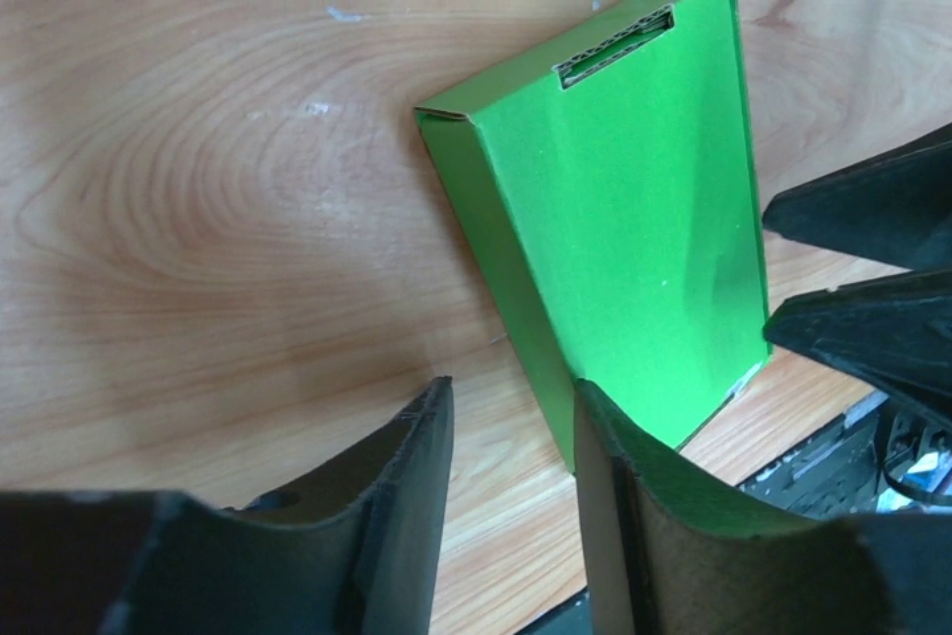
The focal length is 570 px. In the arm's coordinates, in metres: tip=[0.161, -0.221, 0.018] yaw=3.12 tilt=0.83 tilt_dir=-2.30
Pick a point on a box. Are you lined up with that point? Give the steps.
Box: pixel (590, 139)
Going straight down, the gripper lands at: (481, 371)
Gap right in the image ≈ 0.010 m
Gap up in the image ≈ 0.063 m
Image right, in the arm's axes = (cos(yaw), sin(yaw)) = (cos(3.12), sin(3.12)) = (-1.000, 0.022)
Image up, in the arm's axes = (-sin(yaw), cos(yaw)) = (-0.022, -1.000)
Move = gap right × image right + gap up × image up = 0.010 × (-1.000, 0.022) + 0.063 × (-0.022, -1.000) = (-0.011, -0.063) m
New position = tip + move = (0.161, -0.221) + (-0.011, -0.063) = (0.150, -0.284) m
Distance to move = √((-0.011)² + (-0.063)²) = 0.064 m
Lined up (within 0.02 m)? 0.064 ≥ 0.02, so no
